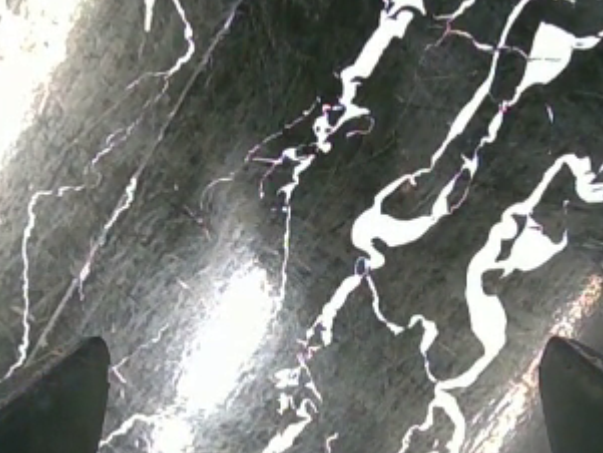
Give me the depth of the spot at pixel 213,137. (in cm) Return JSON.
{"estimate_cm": 25.1}

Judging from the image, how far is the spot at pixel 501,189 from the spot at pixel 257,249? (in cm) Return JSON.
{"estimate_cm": 8.1}

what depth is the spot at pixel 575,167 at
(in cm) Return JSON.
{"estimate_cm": 24.9}

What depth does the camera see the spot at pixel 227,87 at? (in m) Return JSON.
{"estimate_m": 0.248}

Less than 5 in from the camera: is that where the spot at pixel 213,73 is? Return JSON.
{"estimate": false}

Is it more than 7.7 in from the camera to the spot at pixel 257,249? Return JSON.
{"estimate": true}

